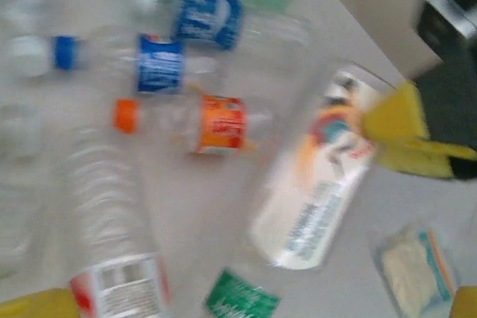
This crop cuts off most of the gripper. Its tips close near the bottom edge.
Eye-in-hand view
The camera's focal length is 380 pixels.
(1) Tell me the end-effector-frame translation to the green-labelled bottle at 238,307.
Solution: left: 0.014 metres; down: 0.102 metres; forward: 0.098 metres
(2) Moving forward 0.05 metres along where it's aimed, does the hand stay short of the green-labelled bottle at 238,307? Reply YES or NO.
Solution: YES
